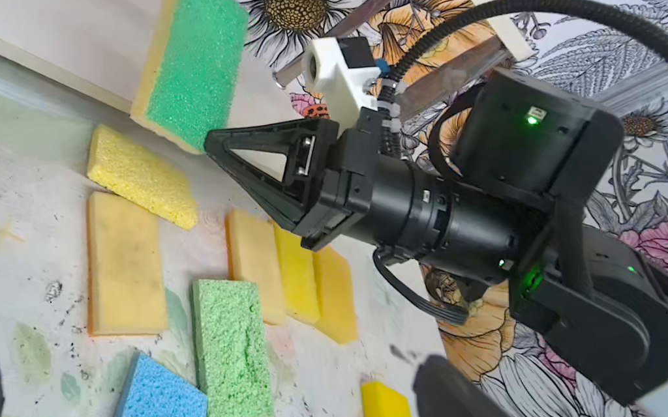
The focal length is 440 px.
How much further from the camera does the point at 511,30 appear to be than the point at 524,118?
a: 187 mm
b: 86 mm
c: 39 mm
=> a
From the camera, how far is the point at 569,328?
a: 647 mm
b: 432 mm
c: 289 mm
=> c
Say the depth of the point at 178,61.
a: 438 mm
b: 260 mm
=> b
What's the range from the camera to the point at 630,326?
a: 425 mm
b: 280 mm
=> b
